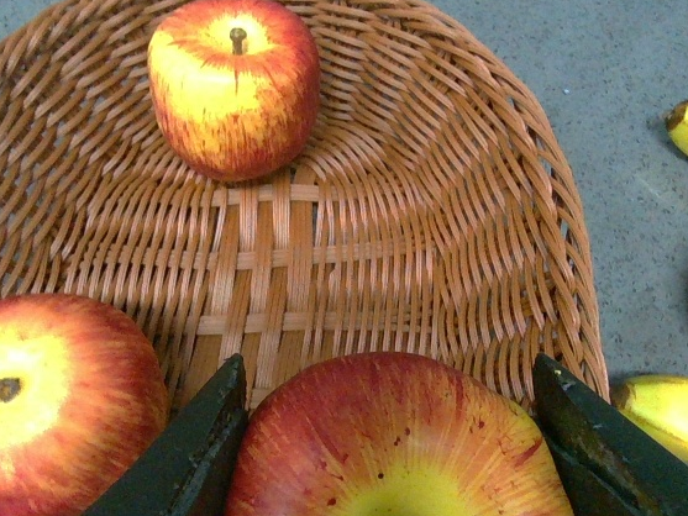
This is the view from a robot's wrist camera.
Operator: Identify whichever of the point at (x=199, y=46) and the point at (x=276, y=500) lies farther from the camera.
Robot: The point at (x=199, y=46).
Operator: hey which is further back, the point at (x=405, y=467) or the point at (x=127, y=363)
Robot: The point at (x=127, y=363).
Operator: I'd like the distance from the camera to the point at (x=50, y=214). (Unit: millimeters)
Robot: 206 mm.
Operator: Need depth of the point at (x=356, y=151) from the camera. (Unit: millimeters)
Robot: 245 mm.
Operator: Report the point-to-point distance between the point at (x=199, y=46) and the point at (x=276, y=500). (Unit: millimeters)
Robot: 161 mm.
Operator: Estimate, in the real 3D scene, the distance from the point at (x=50, y=214) to the point at (x=356, y=151). (Unit: millimeters)
Robot: 141 mm.
Operator: Give me the direct distance from the point at (x=222, y=64) to the point at (x=127, y=363). (Unit: millimeters)
Robot: 108 mm.
Operator: If I'm looking through this camera, how far away is the point at (x=222, y=64) in millimeters?
Robot: 176 mm.
